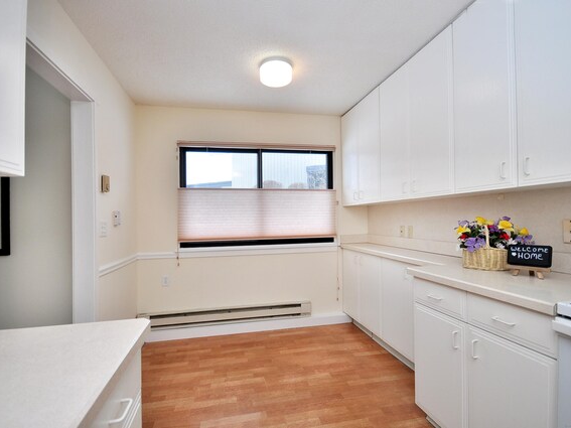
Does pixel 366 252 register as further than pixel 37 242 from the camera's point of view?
Yes

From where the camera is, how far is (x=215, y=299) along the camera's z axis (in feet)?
9.88

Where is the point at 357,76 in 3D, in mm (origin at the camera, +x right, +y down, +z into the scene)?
(639, -1241, 2438)

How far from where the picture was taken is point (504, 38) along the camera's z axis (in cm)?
145

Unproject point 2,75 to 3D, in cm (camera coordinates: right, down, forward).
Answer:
(-82, -40, 76)

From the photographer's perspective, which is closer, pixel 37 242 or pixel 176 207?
pixel 37 242

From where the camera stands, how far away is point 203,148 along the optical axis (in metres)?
3.06

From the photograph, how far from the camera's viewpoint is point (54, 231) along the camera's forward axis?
1.91 meters

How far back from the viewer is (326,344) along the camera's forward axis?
8.83 ft

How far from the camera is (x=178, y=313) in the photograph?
2860 mm

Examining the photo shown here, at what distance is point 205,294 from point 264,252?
0.80 m

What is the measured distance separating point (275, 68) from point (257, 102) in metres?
0.82

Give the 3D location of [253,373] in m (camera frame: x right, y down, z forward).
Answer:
(-0.27, 1.31, 2.21)

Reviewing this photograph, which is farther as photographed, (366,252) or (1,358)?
(366,252)

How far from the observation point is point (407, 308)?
2158 millimetres

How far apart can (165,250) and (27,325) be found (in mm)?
1270

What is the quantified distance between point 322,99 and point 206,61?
127 centimetres

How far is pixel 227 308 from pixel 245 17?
2648mm

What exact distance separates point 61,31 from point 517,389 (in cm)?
293

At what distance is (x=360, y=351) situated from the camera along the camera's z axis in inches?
100

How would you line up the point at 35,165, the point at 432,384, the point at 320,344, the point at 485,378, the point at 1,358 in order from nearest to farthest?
1. the point at 1,358
2. the point at 485,378
3. the point at 432,384
4. the point at 35,165
5. the point at 320,344

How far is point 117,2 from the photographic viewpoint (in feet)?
5.08

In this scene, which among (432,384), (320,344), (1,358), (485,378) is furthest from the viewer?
(320,344)
